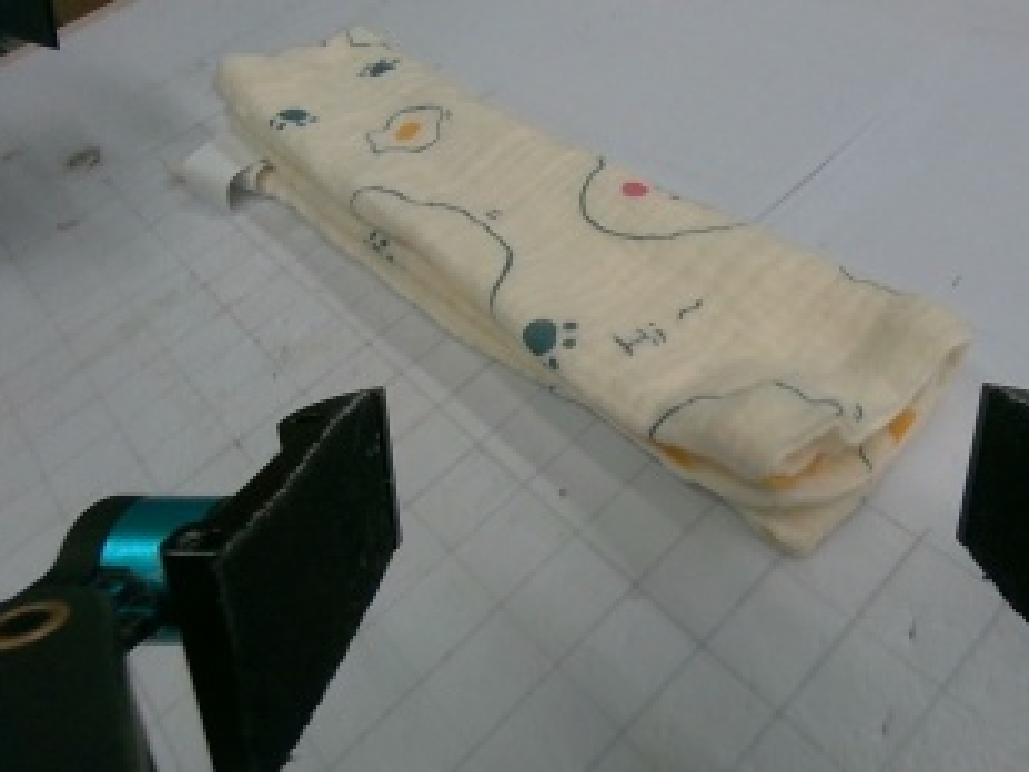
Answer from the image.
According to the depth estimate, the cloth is 16 centimeters from the camera.
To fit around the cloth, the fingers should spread 7 centimeters.
